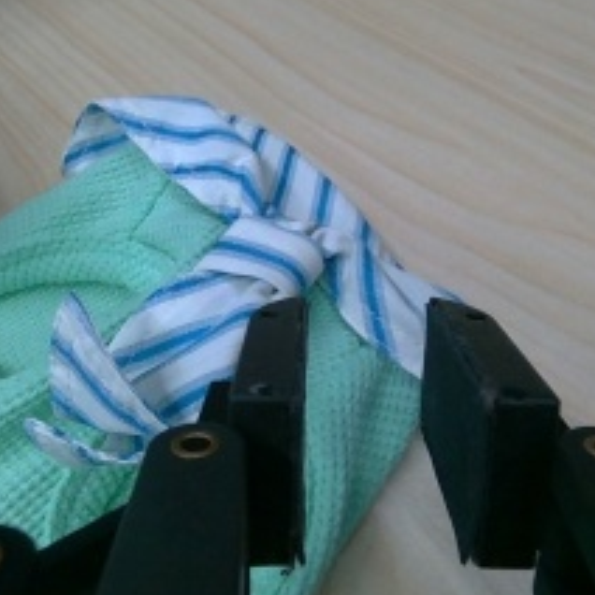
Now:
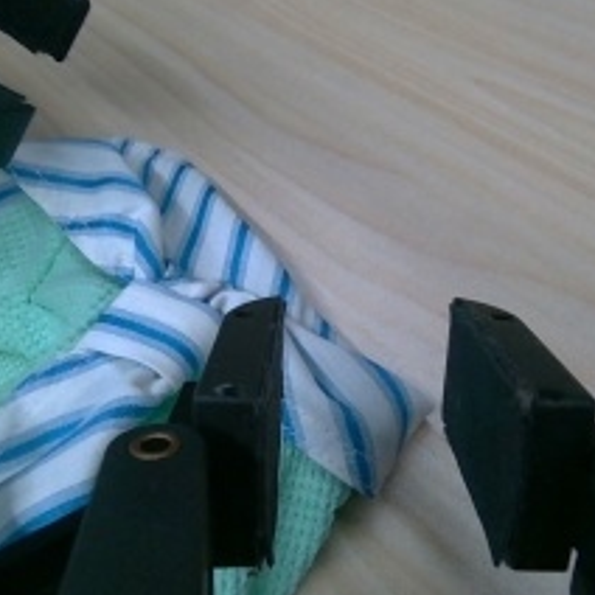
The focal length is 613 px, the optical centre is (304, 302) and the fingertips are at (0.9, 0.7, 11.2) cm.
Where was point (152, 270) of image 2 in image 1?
[258, 208]
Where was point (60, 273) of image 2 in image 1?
[162, 213]
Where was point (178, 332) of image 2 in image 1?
[288, 256]
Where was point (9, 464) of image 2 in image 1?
[142, 363]
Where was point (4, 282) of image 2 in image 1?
[107, 220]
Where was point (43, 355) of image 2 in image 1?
[145, 284]
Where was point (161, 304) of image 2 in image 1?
[270, 234]
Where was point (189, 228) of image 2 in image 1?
[276, 180]
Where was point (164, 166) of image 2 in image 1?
[243, 129]
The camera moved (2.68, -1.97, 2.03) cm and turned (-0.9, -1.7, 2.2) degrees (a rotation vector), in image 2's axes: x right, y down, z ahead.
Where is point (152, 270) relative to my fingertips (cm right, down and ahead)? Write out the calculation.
Match in image 1: (258, 208)
Lens distortion: small
With the camera's turn undone = (258, 208) rotated by (0.9, 1.7, -2.2) degrees = (272, 200)
Parallax in x = 272 - 152 = 120 px
Pixels from centre = 272 - 304 = -32 px
Depth = (focal length · move right - pixels from centre · move ahead) / parallax = (613 · 2.68 - (-32) · 2.03) / 120 = (1642.84 - (-64.96)) / 120 = 1707.8 / 120 = 14.2 cm
Right of the camera = (x - centre x) · depth / focal length = (152 - 304) · 14.2 / 613 = -3.5 cm
Down from the camera = (y - centre y) · depth / focal length = (270 - 302) · 14.2 / 613 = -0.7 cm
Offset = (right, down, depth) - fingertips = (-3.5, -0.7, 14.2) - (0.9, 0.7, 11.2) = (-4.4, -1.4, 3.0) cm
Is that point where the fingertips would close? no
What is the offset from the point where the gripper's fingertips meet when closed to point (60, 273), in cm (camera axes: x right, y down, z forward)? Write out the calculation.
Match in image 1: (162, 213)
Lens distortion: small
With the camera's turn undone = (162, 213) rotated by (0.9, 1.7, -2.2) degrees = (177, 209)
Parallax in x = 177 - 60 = 117 px
Pixels from centre = 177 - 304 = -127 px
Depth = (focal length · move right - pixels from centre · move ahead) / parallax = (613 · 2.68 - (-127) · 2.03) / 117 = (1642.84 - (-257.81)) / 117 = 1900.65 / 117 = 16.2 cm
Right of the camera = (x - centre x) · depth / focal length = (60 - 304) · 16.2 / 613 = -6.4 cm
Down from the camera = (y - centre y) · depth / focal length = (273 - 302) · 16.2 / 613 = -0.8 cm
Offset = (right, down, depth) - fingertips = (-6.4, -0.8, 16.2) - (0.9, 0.7, 11.2) = (-7.3, -1.5, 5.0) cm
Is that point where the fingertips would close? no
